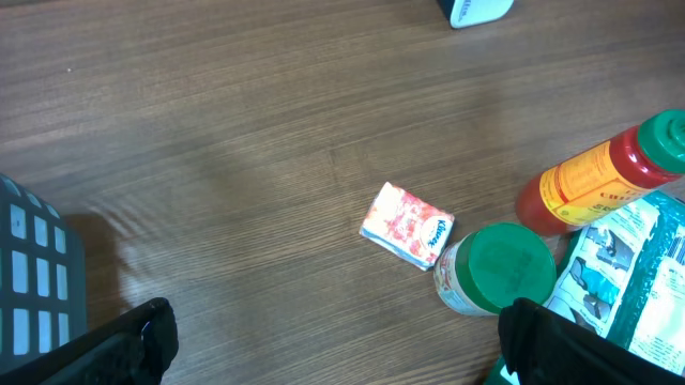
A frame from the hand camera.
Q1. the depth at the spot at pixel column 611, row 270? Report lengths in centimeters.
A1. The depth is 32.4 cm.

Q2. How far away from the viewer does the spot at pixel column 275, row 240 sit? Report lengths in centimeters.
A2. That's 33.0 cm.

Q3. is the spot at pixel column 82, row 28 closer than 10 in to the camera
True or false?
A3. False.

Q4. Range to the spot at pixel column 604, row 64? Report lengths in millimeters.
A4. It's 435 mm away.

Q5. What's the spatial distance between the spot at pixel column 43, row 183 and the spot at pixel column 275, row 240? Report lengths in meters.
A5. 0.236 m or so.

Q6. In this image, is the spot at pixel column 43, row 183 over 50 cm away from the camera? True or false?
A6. False.

